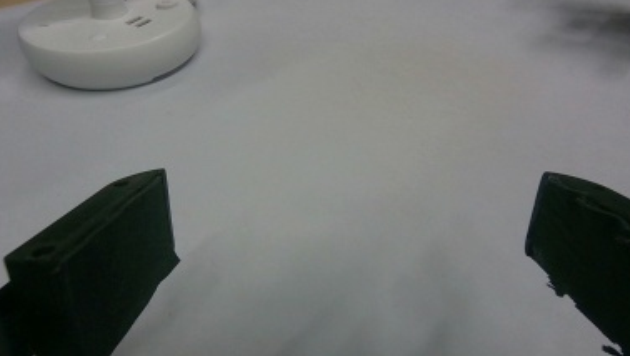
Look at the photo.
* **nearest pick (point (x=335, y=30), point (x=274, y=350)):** point (x=274, y=350)
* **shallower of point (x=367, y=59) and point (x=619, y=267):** point (x=619, y=267)
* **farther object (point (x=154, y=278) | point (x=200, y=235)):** point (x=200, y=235)
